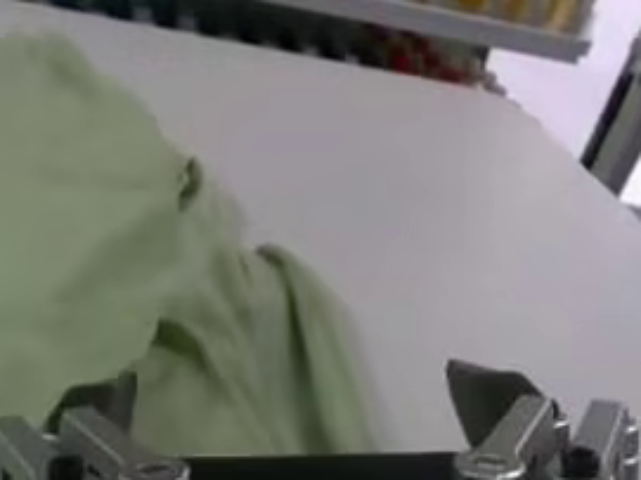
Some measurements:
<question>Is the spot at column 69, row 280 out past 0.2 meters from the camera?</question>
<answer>yes</answer>
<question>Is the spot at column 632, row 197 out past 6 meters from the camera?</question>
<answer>no</answer>
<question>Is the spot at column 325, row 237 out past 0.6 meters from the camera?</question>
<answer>no</answer>
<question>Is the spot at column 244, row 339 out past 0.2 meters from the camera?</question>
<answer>yes</answer>
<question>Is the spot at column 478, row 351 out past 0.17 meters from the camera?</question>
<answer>yes</answer>
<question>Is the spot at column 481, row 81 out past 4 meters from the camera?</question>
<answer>no</answer>
